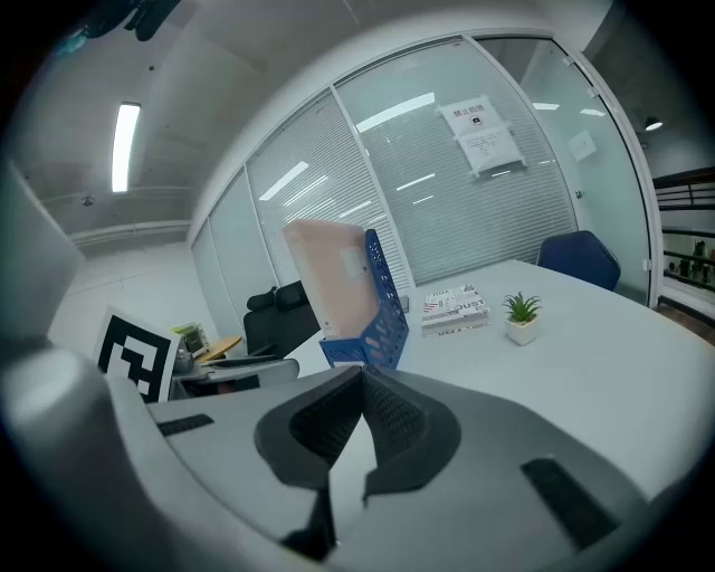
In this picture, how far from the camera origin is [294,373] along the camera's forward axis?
16.7cm

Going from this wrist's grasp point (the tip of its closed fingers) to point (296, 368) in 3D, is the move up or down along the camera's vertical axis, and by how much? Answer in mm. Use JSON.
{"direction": "down", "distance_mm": 40}

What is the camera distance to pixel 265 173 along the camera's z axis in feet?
3.897

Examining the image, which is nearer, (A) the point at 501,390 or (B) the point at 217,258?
(A) the point at 501,390

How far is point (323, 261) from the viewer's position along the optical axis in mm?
268

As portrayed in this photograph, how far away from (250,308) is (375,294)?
1440 mm

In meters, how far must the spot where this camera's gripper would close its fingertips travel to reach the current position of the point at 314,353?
0.494

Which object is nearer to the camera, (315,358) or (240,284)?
(315,358)

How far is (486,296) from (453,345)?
0.270m

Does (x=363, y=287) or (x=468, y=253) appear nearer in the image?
(x=363, y=287)

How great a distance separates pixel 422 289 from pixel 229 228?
1966 mm

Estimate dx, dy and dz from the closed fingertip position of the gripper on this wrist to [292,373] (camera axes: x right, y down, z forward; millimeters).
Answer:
(-69, 43, 57)

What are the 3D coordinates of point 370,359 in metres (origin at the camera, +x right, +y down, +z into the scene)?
(0.013, 0.117, 0.252)

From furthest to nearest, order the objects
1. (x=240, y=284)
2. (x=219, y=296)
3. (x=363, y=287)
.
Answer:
(x=219, y=296) → (x=240, y=284) → (x=363, y=287)

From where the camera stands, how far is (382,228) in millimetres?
950

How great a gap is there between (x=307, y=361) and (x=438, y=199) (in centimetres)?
96.0

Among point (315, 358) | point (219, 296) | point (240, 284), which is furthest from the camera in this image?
point (219, 296)

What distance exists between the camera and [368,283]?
362 mm

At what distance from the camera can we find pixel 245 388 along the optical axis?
11.8 cm

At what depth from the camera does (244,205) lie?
1.349 m

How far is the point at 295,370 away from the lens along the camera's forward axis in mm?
169

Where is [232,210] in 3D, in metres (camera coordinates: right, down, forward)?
(-1.345, -0.775, 1.431)

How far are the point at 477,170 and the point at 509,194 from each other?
0.214 metres

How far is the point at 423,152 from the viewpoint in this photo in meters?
0.764

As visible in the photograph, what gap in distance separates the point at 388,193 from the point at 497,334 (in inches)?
34.69

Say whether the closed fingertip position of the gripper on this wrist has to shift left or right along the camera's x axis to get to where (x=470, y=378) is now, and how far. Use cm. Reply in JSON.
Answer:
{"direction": "right", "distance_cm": 18.1}

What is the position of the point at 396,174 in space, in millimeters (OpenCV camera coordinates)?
(192, -624, 852)
